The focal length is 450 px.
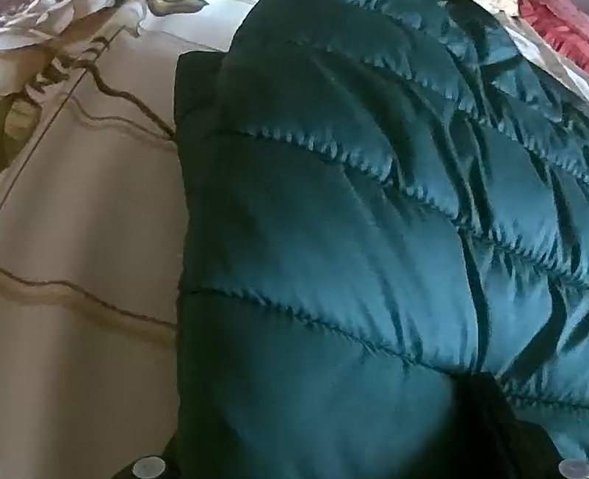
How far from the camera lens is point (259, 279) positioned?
94 millimetres

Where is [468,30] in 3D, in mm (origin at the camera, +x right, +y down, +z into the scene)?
(67, -87, 160)

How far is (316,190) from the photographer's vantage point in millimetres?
105

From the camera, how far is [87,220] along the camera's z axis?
17.6cm

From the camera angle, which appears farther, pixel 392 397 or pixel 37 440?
pixel 37 440

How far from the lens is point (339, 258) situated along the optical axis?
0.099 metres

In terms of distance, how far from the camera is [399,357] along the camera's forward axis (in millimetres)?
98

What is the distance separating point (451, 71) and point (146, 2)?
246 millimetres

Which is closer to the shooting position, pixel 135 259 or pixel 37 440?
pixel 37 440

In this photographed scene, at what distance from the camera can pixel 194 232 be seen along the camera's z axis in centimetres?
10.3

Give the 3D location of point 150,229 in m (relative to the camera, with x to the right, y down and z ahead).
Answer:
(-0.061, -0.005, 0.186)

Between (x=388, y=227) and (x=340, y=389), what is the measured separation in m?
0.040

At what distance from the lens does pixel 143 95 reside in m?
0.232

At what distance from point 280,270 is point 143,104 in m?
0.174

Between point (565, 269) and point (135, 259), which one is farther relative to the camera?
point (135, 259)

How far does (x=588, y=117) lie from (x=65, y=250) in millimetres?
228

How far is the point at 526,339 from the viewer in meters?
0.107
